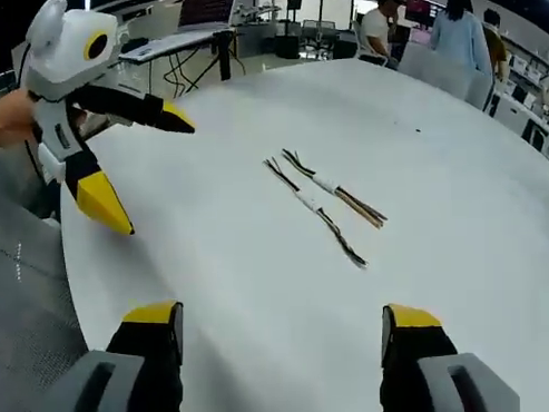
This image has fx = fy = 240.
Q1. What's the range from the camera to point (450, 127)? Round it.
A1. 43 centimetres

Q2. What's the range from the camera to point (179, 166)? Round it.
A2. 31 centimetres

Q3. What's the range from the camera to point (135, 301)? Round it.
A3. 17 centimetres

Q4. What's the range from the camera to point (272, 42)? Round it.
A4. 452 centimetres

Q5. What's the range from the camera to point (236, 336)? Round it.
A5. 16 centimetres

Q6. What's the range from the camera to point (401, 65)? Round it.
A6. 85 centimetres

